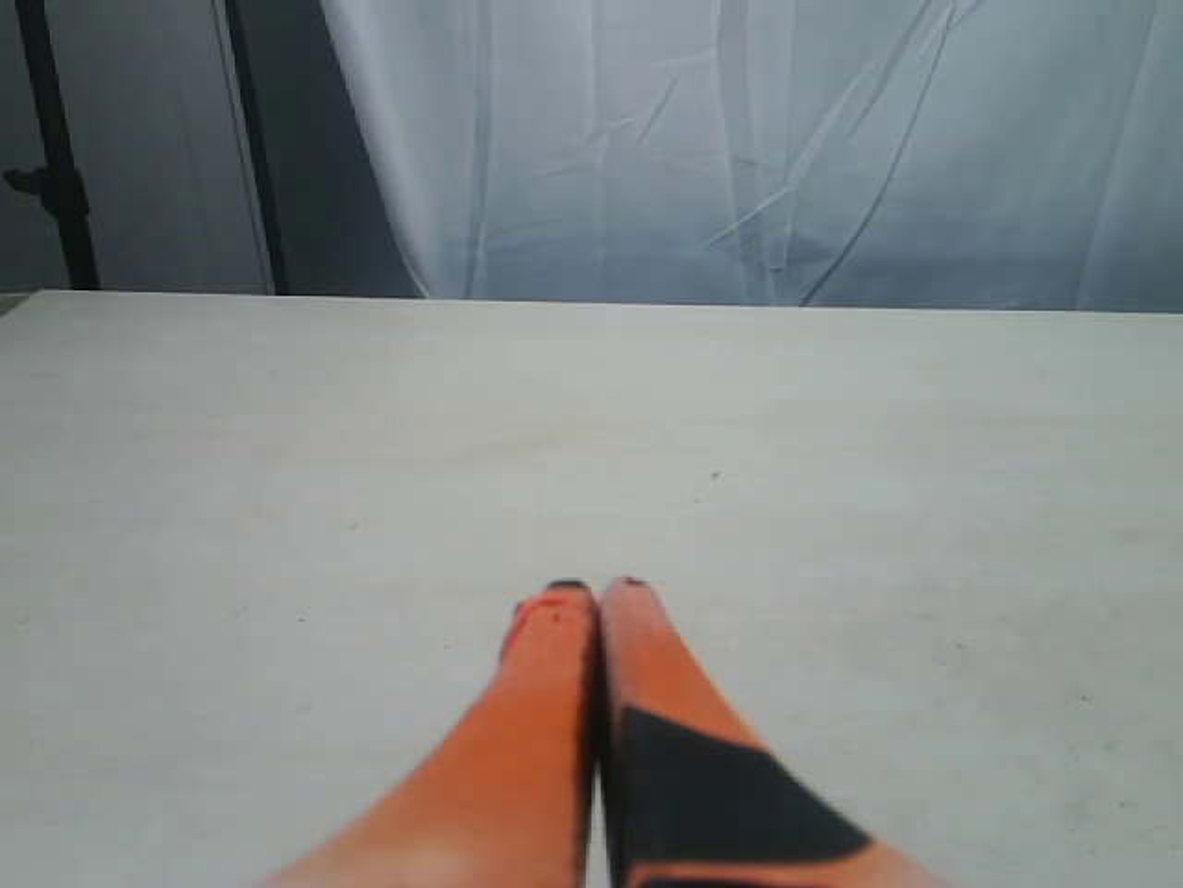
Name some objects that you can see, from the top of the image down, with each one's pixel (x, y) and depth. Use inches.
white fabric curtain: [788, 152], 28.5 in
black metal pole: [60, 187], 28.1 in
black metal pole: [265, 187], 41.7 in

